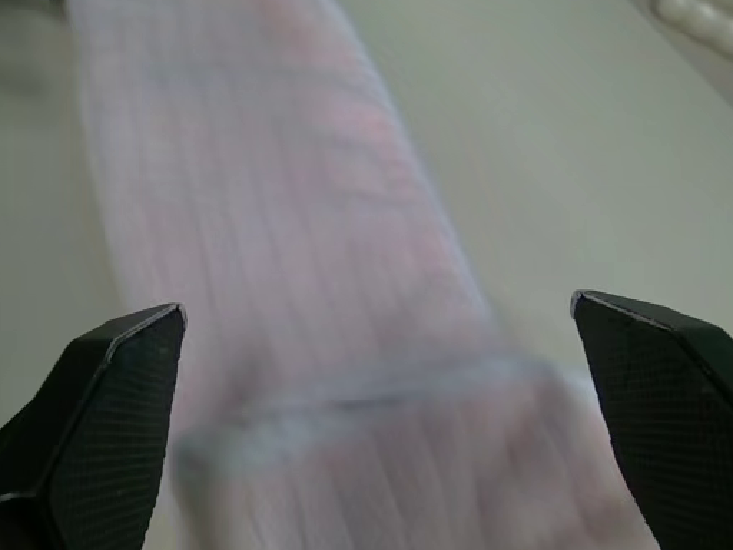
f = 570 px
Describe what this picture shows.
A blurry close-up shows a pale pinkish, striped cloth with a fold across it on a light surface, with two dark gripper fingers at the sides.
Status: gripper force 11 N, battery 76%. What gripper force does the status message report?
11 N
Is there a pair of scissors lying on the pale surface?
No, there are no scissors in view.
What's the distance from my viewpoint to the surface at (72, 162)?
7 inches
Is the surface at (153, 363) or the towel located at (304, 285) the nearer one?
the surface at (153, 363)
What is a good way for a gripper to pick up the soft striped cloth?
Pinch a raised fold gently
